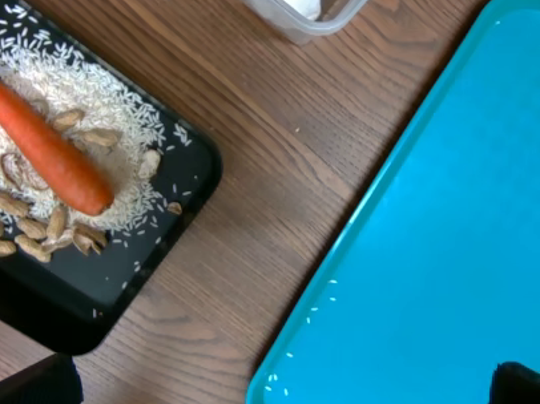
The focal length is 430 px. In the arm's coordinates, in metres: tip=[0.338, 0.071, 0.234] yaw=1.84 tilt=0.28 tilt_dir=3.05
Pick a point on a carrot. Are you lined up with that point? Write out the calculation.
Carrot: pixel (79, 185)
Spot straight below the gripper: (254, 208)
Error right in the picture ≈ -0.114 m
Error up in the picture ≈ 0.022 m
Picture right, in the arm's axes = (cos(yaw), sin(yaw)) = (cos(1.84), sin(1.84)) = (-0.266, 0.964)
Picture up, in the arm's axes = (-sin(yaw), cos(yaw)) = (-0.964, -0.266)
Move = error right * picture right + error up * picture up = -0.114 * (-0.266, 0.964) + 0.022 * (-0.964, -0.266) = (0.009, -0.116) m
New position = tip + move = (0.338, 0.071) + (0.009, -0.116) = (0.347, -0.045) m
Distance to move = sqrt(0.009^2 + (-0.116)^2) = 0.116 m
Lined up (within 0.02 m)? 0.116 >= 0.02, so no
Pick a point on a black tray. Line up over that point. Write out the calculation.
Black tray: pixel (61, 299)
Spot straight below the gripper: (254, 208)
Error right in the picture ≈ -0.147 m
Error up in the picture ≈ -0.069 m
Picture right, in the arm's axes = (cos(yaw), sin(yaw)) = (cos(1.84), sin(1.84)) = (-0.266, 0.964)
Picture up, in the arm's axes = (-sin(yaw), cos(yaw)) = (-0.964, -0.266)
Move = error right * picture right + error up * picture up = -0.147 * (-0.266, 0.964) + (-0.069) * (-0.964, -0.266) = (0.106, -0.123) m
New position = tip + move = (0.338, 0.071) + (0.106, -0.123) = (0.444, -0.052) m
Distance to move = sqrt(0.106^2 + (-0.123)^2) = 0.162 m
Lined up to begin with (within 0.02 m)? 0.162 >= 0.02, so no
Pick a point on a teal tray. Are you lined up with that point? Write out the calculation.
Teal tray: pixel (475, 277)
Spot straight below the gripper: (254, 208)
Error right in the picture ≈ 0.180 m
Error up in the picture ≈ -0.057 m
Picture right, in the arm's axes = (cos(yaw), sin(yaw)) = (cos(1.84), sin(1.84)) = (-0.266, 0.964)
Picture up, in the arm's axes = (-sin(yaw), cos(yaw)) = (-0.964, -0.266)
Move = error right * picture right + error up * picture up = 0.180 * (-0.266, 0.964) + (-0.057) * (-0.964, -0.266) = (0.007, 0.189) m
New position = tip + move = (0.338, 0.071) + (0.007, 0.189) = (0.345, 0.260) m
Distance to move = sqrt(0.007^2 + 0.189^2) = 0.189 m
Lined up (within 0.02 m)? 0.189 >= 0.02, so no
